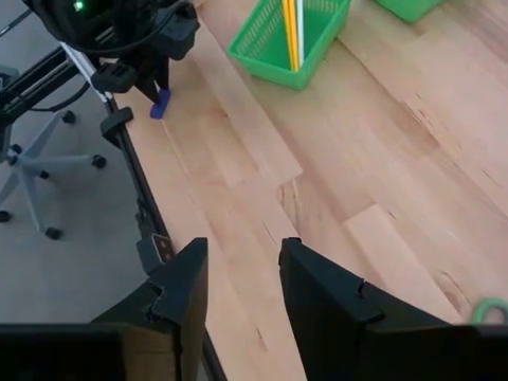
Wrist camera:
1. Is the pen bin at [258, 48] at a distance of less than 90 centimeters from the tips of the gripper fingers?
yes
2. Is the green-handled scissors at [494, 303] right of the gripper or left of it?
Right, no doubt.
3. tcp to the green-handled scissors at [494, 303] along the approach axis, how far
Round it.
Around 17 centimeters forward.
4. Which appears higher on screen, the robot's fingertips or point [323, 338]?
In the frame, the robot's fingertips appear higher than point [323, 338].
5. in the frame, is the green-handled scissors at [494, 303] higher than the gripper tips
No.
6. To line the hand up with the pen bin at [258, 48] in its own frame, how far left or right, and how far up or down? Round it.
Shift 5 centimeters right and 8 centimeters up.
